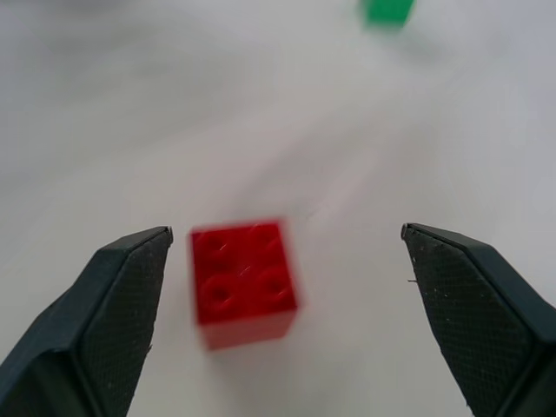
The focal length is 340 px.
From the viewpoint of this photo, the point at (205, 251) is 4 in away.
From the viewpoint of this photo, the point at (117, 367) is 3 in away.
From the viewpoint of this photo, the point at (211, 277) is 4 in away.
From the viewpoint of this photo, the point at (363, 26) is 10 in away.
